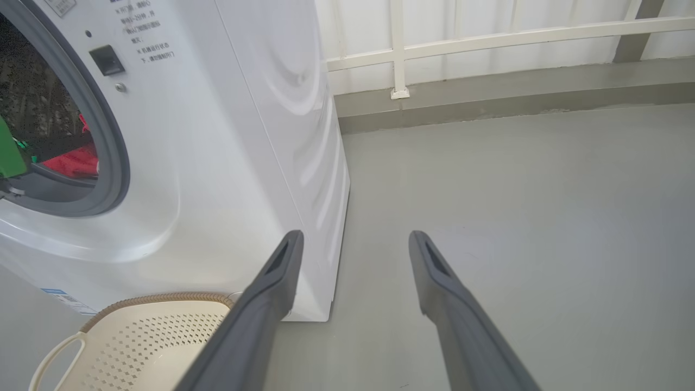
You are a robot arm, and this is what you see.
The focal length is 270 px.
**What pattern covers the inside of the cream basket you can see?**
Rows of small holes

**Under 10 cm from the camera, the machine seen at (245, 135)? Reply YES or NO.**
NO.

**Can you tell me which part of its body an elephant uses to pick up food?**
Its trunk

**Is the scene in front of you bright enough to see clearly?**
Yes, the scene is evenly lit and easy to see.

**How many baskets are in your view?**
There is one basket.

